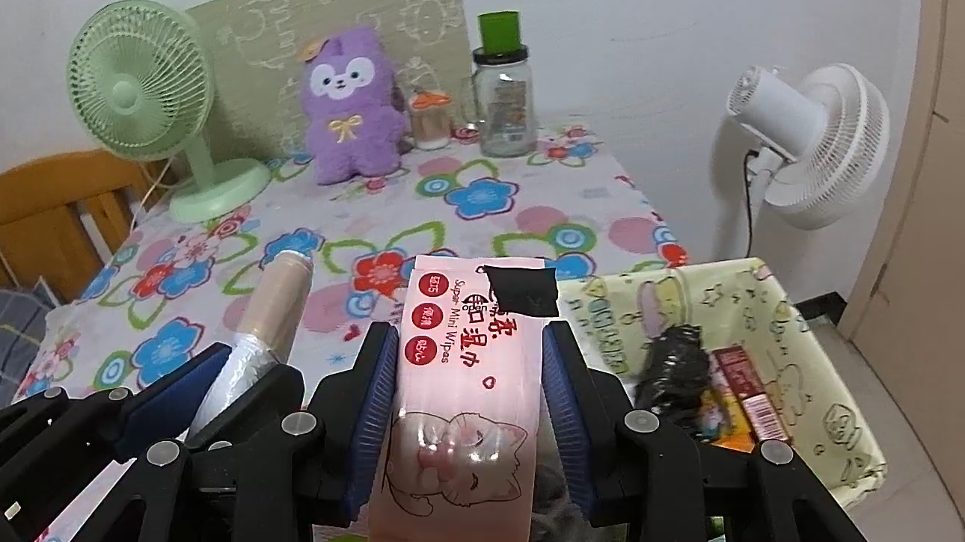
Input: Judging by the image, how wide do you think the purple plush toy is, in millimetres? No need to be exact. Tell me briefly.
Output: 118 mm
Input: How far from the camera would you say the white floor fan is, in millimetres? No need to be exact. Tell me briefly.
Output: Roughly 543 mm.
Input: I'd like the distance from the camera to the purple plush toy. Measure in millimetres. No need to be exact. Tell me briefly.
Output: It's 578 mm away.
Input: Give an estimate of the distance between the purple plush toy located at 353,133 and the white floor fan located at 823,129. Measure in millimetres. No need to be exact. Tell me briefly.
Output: approx 694 mm
